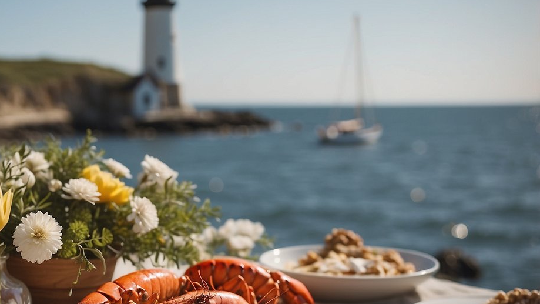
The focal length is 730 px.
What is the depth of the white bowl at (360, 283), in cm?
93.1
